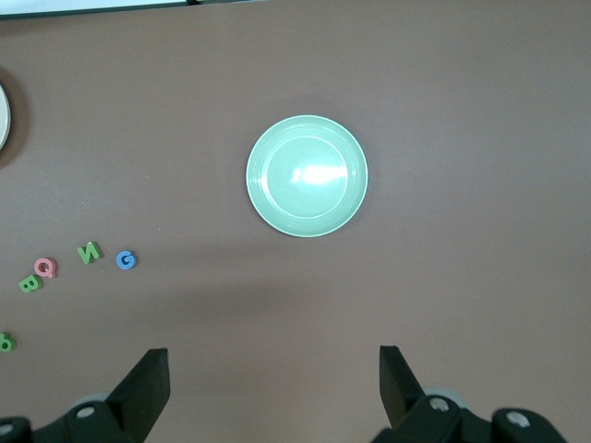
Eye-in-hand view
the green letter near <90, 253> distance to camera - 618 millimeters
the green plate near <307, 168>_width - 198 millimeters
